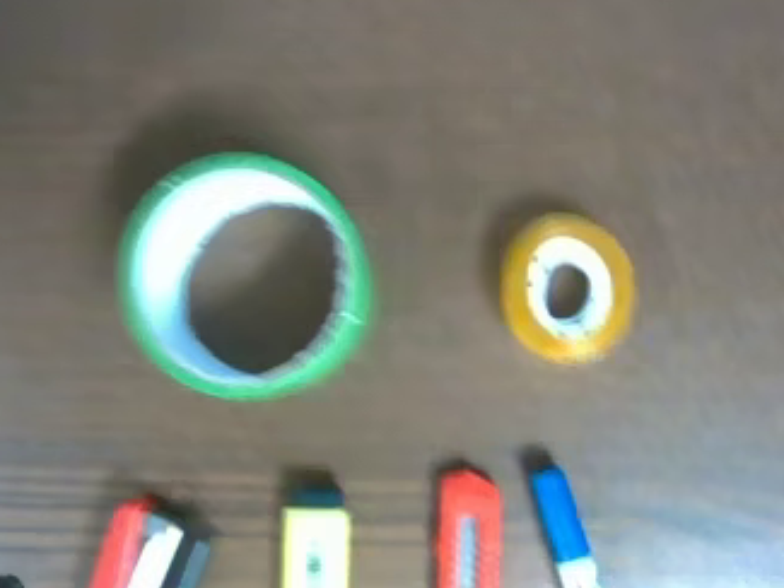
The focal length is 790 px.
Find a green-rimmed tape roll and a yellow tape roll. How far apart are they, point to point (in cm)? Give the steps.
Green-rimmed tape roll: at (225, 186), depth ≈ 30.1 cm
Yellow tape roll: at (563, 239), depth ≈ 31.5 cm
Gap across the image ≈ 13.4 cm
Depth gap = 31.5 - 30.1 = 1.4 cm
Total distance = sqrt(gap across the image^2 + depth gap^2) = sqrt(13.4^2 + 1.4^2) = 13.5 cm
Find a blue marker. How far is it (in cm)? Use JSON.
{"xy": [548, 480], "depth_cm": 32.1}
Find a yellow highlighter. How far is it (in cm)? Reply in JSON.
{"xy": [317, 526], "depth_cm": 31.9}
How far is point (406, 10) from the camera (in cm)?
33.9
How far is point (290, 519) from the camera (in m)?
0.321
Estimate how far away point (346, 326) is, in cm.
28.7
